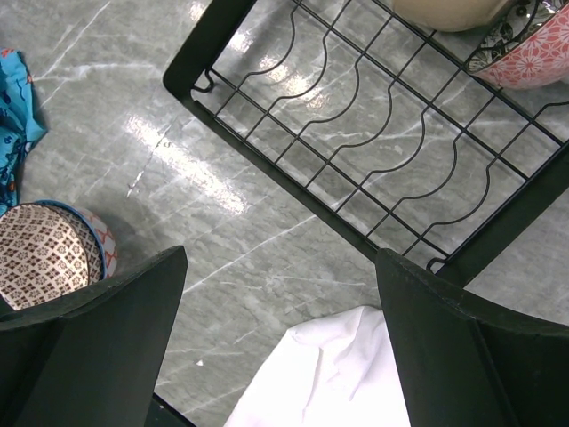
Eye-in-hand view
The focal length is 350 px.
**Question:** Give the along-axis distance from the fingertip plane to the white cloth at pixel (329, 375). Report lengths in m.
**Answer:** Looks like 0.019 m.

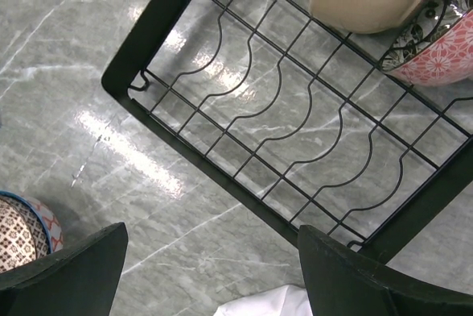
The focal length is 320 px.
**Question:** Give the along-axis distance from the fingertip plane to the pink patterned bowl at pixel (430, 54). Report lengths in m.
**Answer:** Looks like 0.117 m.

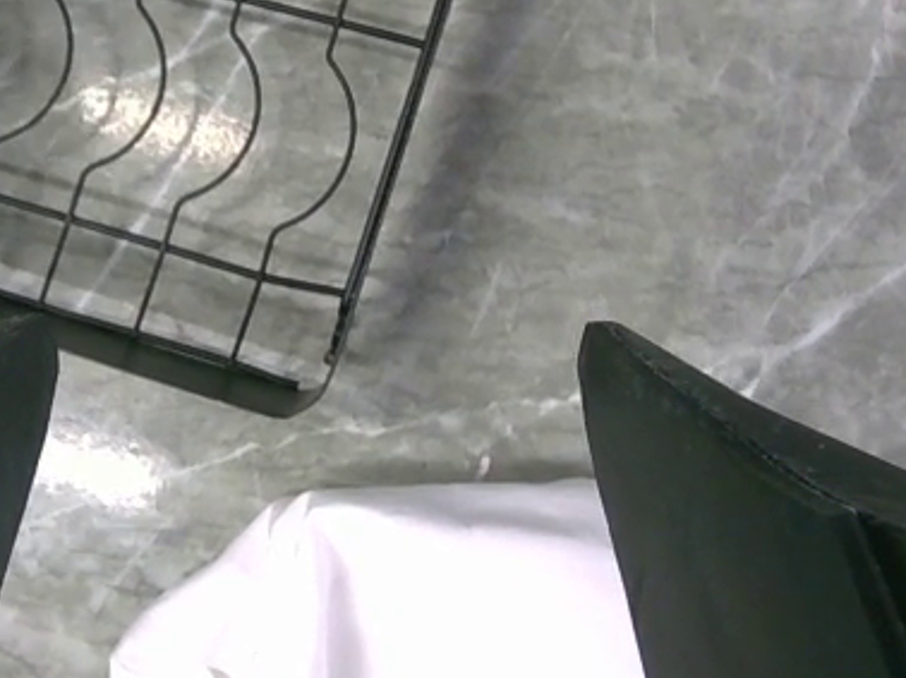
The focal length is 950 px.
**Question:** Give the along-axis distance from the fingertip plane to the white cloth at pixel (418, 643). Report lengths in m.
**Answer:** Looks like 0.015 m.

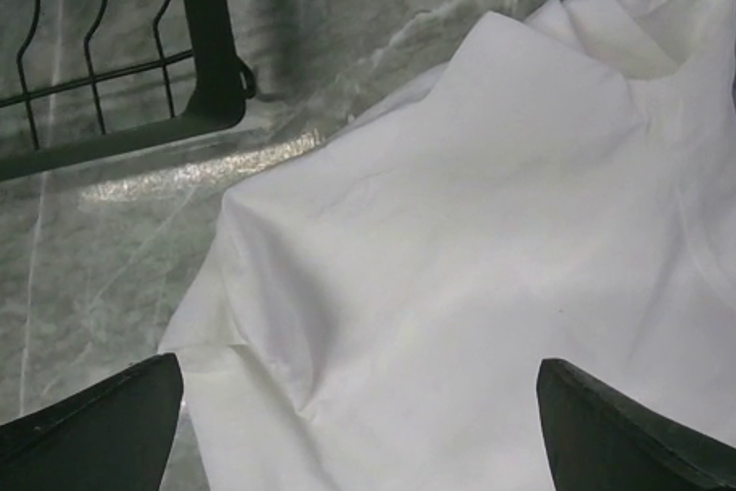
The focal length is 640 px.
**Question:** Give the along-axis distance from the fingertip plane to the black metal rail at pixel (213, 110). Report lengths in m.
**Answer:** Looks like 0.168 m.

